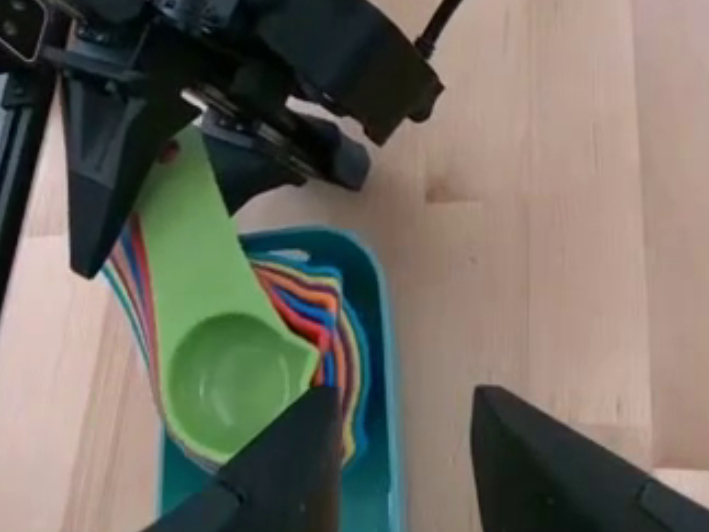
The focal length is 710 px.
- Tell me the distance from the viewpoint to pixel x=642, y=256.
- 31.0 centimeters from the camera.
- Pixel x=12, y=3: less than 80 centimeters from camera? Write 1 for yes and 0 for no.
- 1
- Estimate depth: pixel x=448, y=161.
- About 35.0 centimeters.
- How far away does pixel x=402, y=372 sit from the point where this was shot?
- About 32.0 centimeters.
